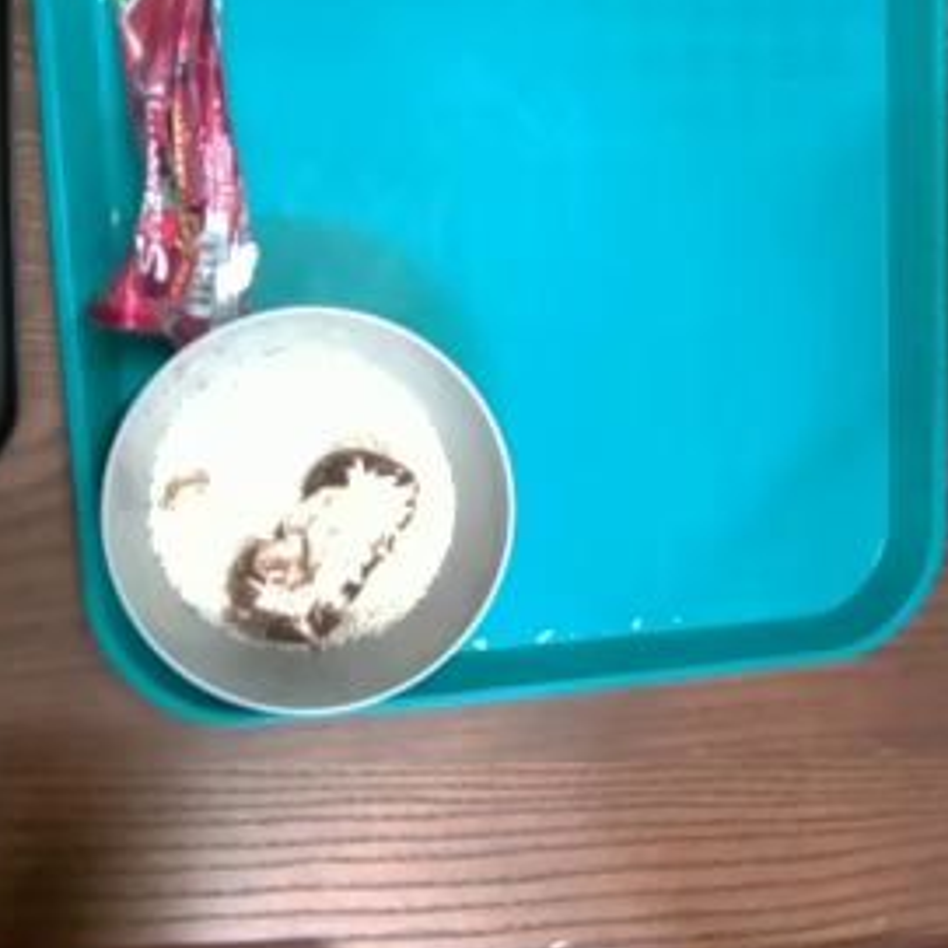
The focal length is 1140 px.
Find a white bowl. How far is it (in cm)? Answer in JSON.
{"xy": [271, 676], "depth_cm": 34.6}
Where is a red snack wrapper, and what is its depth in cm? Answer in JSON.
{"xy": [176, 288], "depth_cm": 32.8}
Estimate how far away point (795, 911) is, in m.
0.43
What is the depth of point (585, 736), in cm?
40.8
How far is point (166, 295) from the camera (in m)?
0.33
